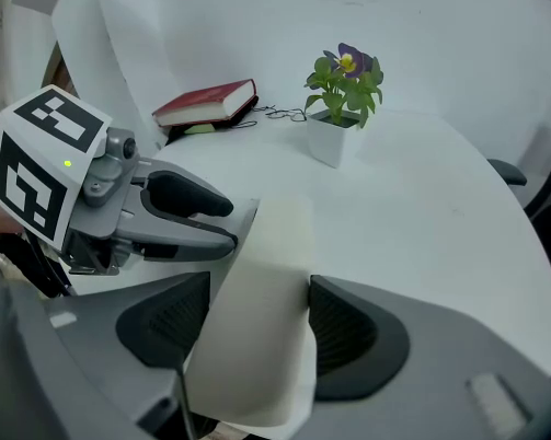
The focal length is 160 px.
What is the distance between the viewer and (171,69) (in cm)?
35.0

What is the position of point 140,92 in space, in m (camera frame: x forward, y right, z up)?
(0.299, -0.390, 0.362)

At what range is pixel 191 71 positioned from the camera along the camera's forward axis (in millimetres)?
358

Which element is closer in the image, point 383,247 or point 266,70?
point 383,247

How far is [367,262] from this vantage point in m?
0.143

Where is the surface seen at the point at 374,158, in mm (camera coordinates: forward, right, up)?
(230, 158, 93)

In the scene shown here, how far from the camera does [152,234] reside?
0.090m

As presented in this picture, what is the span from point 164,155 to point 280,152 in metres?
0.301

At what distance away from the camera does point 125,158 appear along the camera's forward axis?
0.294ft

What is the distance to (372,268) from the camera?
0.456 ft

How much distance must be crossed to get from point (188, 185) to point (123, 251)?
85 millimetres

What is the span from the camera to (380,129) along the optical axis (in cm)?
28.3

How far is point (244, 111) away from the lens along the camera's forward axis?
1.327 feet

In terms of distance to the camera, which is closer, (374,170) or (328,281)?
(328,281)

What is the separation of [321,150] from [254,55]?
0.371 m

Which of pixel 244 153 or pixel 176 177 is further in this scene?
pixel 244 153

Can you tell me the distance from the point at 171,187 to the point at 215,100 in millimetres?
270

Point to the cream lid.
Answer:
[270,249]
